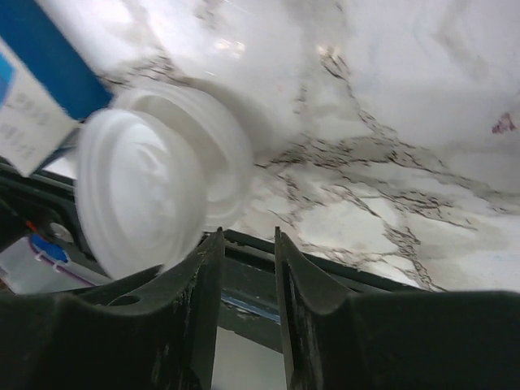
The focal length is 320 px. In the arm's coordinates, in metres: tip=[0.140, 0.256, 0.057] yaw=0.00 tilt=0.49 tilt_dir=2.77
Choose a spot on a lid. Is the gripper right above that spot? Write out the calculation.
Lid: at (141, 192)
Where the gripper would land: (288, 181)
Error right in the picture: about -0.072 m
Error up in the picture: about -0.002 m
Picture right, in the arm's axes = (cos(yaw), sin(yaw)) = (cos(0.00), sin(0.00)) = (1.000, 0.000)
Picture up, in the arm's axes = (-sin(yaw), cos(yaw)) = (0.000, 1.000)
Move = error right * picture right + error up * picture up = -0.072 * (1.000, 0.000) + (-0.002) * (0.000, 1.000) = (-0.072, -0.002) m
New position = tip + move = (0.140, 0.256) + (-0.072, -0.002) = (0.068, 0.254) m
Length of the move = sqrt((-0.072)^2 + (-0.002)^2) = 0.072 m
Lined up (within 0.02 m)? 0.072 >= 0.02, so no
